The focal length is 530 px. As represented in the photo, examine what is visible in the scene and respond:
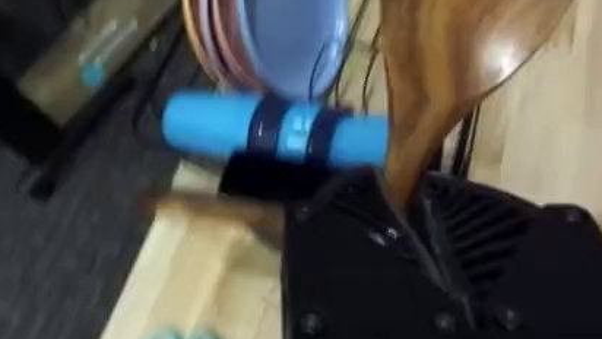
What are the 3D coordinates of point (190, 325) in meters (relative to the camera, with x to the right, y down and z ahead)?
(-0.100, 0.141, 0.485)

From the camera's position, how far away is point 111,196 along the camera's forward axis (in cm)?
169.2

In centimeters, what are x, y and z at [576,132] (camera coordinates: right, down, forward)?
(24.5, -3.4, 48.8)

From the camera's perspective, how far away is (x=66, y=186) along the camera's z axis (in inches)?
69.10

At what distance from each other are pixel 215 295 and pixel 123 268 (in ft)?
3.871

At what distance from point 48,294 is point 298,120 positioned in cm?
143.1

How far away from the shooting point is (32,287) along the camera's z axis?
1.613 meters

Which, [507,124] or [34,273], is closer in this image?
[507,124]

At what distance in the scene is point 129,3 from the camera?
183.2cm

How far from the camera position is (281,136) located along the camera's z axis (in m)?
0.450

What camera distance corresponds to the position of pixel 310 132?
0.441 meters

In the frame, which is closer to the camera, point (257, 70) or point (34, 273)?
point (257, 70)

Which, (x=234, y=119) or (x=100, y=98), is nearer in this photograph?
(x=234, y=119)

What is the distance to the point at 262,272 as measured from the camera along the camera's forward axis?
0.493m

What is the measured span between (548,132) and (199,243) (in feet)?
1.123

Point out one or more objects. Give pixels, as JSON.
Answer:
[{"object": "spoon", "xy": [475, 0]}]

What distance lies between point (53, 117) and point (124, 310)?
4.593 feet

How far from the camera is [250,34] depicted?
47.1cm
